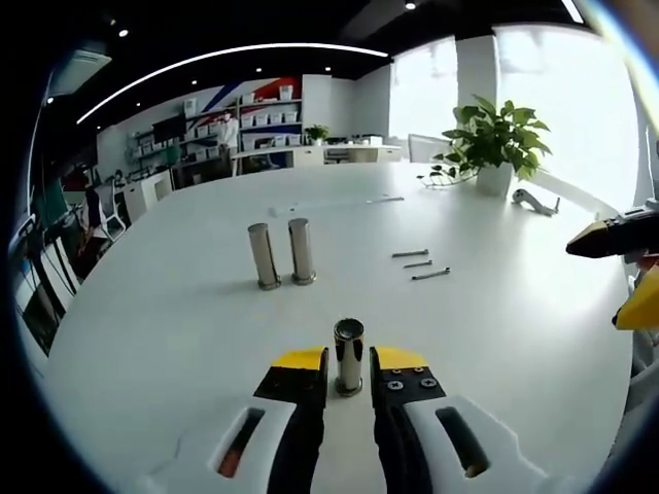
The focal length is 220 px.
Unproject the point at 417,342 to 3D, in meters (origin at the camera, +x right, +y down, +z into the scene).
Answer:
(0.059, 0.072, 0.156)

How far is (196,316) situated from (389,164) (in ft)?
3.548

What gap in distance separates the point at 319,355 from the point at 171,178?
415.5 centimetres

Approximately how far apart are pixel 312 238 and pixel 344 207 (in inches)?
5.62

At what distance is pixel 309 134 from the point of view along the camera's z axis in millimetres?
2993

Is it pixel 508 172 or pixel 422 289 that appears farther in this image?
pixel 508 172

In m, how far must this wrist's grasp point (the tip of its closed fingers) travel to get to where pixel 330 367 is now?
0.035

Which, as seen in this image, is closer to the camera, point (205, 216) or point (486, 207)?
point (205, 216)

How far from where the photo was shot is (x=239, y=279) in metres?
0.224

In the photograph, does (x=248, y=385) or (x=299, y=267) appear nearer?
(x=248, y=385)

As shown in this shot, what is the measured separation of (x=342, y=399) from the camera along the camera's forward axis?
0.116 m

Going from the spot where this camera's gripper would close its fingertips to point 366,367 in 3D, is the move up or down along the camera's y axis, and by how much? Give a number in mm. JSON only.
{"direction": "down", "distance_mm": 24}

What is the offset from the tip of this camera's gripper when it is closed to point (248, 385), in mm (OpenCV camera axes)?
(-69, 34, 4)

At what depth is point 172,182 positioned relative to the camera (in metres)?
2.789

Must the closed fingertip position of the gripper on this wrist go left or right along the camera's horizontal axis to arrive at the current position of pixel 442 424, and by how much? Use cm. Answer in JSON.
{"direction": "right", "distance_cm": 2.8}

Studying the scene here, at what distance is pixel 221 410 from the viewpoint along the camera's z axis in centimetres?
9.9

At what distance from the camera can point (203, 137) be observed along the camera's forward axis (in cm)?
381.0

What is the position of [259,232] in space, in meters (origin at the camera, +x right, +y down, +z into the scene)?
(-0.074, -0.017, 0.184)

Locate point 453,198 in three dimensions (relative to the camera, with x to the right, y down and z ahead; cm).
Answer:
(30.0, -14.4, 52.8)

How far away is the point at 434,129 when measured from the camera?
2867mm

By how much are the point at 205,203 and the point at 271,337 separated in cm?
51.0

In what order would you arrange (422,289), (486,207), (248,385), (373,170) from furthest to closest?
(373,170), (486,207), (422,289), (248,385)

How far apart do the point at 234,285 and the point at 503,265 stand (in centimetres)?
34.3

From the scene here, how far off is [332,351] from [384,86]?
4994 millimetres

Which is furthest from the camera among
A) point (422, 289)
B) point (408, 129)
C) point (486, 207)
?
point (408, 129)

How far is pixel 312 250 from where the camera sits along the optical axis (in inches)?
11.00

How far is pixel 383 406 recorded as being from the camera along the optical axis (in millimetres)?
60
